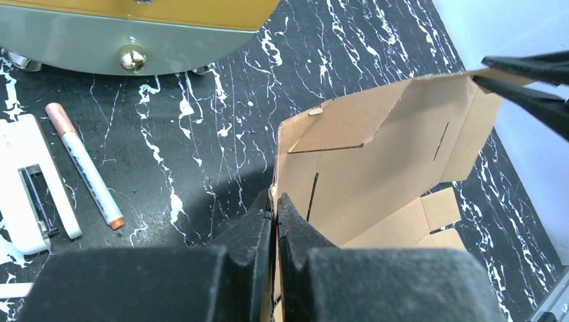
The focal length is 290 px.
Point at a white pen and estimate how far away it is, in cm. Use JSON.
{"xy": [97, 188], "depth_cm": 24.4}
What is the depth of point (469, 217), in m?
0.50
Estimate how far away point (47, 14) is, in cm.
19.0
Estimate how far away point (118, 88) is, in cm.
28.9
